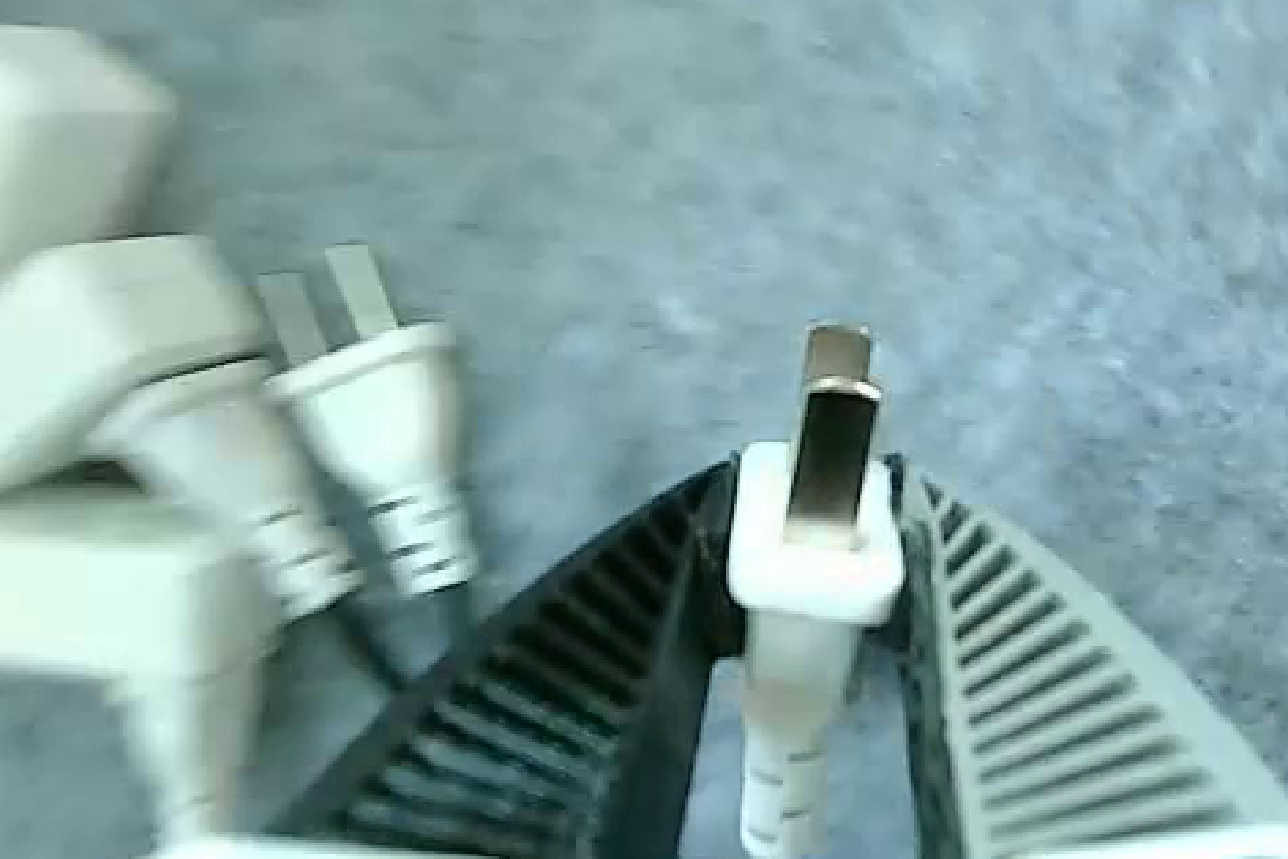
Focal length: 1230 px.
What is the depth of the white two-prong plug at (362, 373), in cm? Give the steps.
Physical span ≈ 4.3 cm
Opposite edges: (350, 248), (380, 541)
Span in pixels = √((380 - 350)² + (541 - 248)²) = 295 px
Distance from the camera = focal length · physical span / span in pixels = 1230 · 4.3 / 295 = 17.9 cm
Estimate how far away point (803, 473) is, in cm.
11.7
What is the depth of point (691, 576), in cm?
11.6
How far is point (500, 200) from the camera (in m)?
0.171
